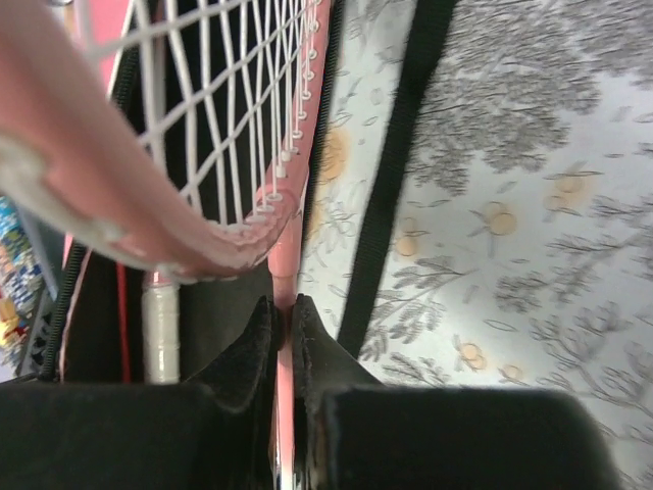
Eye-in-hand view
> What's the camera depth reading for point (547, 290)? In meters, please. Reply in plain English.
Estimated at 0.19 meters.
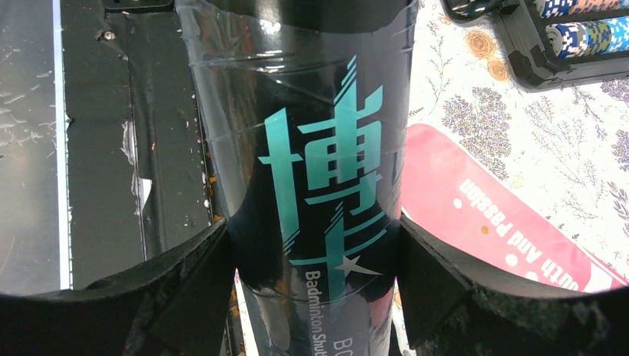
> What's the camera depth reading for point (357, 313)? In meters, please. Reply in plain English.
Estimated at 0.12 meters.
